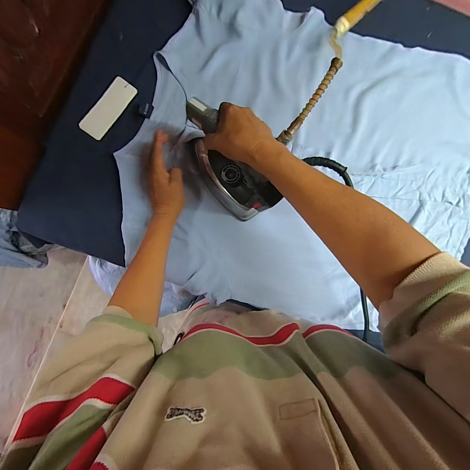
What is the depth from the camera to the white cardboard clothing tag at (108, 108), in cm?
40.6
